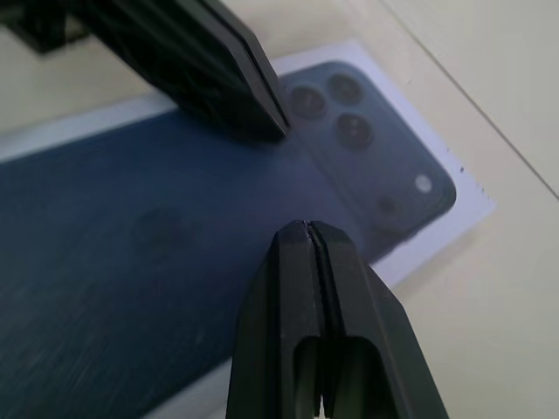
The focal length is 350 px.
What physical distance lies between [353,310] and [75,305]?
6.8 centimetres

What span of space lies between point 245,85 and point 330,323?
0.250 feet

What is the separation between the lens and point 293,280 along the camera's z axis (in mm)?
68

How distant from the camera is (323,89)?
146mm

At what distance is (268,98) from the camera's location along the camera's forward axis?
0.375 feet

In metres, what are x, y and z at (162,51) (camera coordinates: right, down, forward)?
(-0.034, -0.048, 0.103)

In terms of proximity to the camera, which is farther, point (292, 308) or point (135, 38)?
point (135, 38)

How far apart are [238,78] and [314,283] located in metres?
0.068

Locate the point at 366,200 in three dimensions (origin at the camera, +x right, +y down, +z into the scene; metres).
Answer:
(0.031, -0.003, 0.119)

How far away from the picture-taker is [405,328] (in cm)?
6.3

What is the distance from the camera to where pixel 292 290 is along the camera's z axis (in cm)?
6.6

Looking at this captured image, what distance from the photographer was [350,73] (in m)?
0.156

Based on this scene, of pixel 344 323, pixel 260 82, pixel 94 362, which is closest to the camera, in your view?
pixel 344 323

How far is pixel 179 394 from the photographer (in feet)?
0.265

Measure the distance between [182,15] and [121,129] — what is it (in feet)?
0.135

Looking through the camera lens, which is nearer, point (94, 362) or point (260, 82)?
point (94, 362)

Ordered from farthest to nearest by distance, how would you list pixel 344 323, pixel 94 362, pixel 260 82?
pixel 260 82 → pixel 94 362 → pixel 344 323

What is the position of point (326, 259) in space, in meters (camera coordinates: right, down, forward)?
(0.011, 0.010, 0.072)

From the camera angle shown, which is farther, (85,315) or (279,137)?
(279,137)

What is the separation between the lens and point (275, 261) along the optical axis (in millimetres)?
73

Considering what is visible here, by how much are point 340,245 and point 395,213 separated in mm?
56

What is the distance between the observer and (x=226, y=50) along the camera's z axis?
0.328 feet

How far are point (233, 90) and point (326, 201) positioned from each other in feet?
0.152
